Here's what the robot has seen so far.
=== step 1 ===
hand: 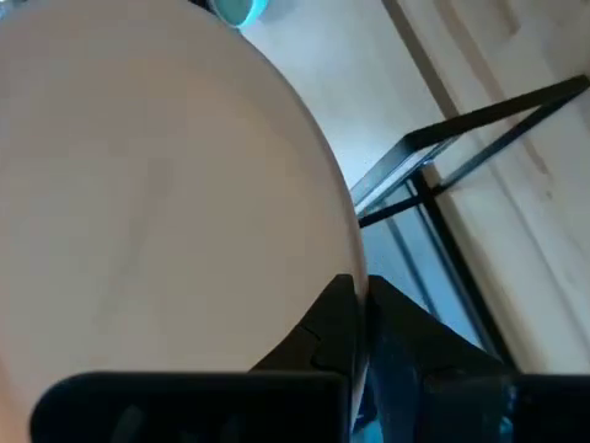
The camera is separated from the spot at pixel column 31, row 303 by 0.169 m.
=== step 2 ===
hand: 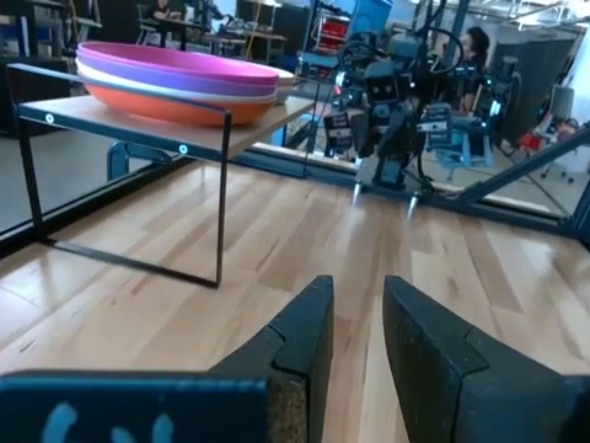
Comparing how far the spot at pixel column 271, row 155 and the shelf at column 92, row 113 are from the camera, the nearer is the shelf at column 92, row 113.
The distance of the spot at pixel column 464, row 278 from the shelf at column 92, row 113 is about 0.460 m.
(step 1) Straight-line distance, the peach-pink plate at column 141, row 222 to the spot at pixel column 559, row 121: 0.317 m.
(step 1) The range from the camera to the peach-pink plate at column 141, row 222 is 0.151 m.
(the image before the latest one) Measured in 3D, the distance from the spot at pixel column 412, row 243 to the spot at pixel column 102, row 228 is 0.406 m.
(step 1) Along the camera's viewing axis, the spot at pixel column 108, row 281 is 0.161 m out.
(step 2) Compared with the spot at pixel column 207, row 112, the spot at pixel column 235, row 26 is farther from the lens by 3.953 m.
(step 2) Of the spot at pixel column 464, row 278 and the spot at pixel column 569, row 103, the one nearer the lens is the spot at pixel column 464, row 278.
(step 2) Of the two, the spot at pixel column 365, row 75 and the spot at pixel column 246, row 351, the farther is the spot at pixel column 365, row 75.
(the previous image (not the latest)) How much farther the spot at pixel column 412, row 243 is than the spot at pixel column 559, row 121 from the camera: 0.196 m.
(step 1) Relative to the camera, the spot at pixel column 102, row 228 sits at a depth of 0.158 m.
